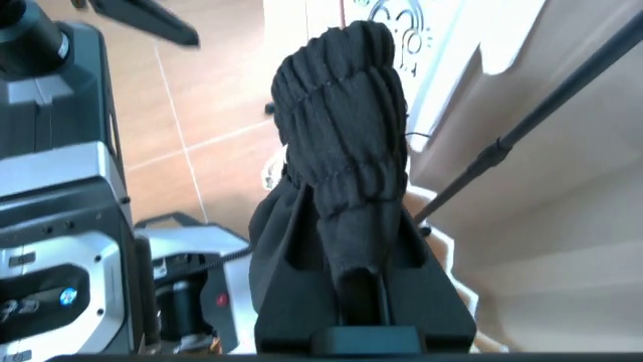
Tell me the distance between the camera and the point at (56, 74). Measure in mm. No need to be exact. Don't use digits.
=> Four hundred forty-three millimetres
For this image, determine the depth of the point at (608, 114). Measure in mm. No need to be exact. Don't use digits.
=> Five hundred nine millimetres
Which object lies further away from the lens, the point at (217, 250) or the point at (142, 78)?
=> The point at (142, 78)
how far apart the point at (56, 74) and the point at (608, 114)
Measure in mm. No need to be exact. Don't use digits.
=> Eight hundred thirty-one millimetres
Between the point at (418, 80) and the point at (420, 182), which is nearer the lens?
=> The point at (418, 80)
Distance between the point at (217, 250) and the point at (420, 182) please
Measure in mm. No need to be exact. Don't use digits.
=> Eight hundred six millimetres
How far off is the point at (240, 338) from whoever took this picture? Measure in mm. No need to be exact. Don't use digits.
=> Eight hundred ninety-one millimetres
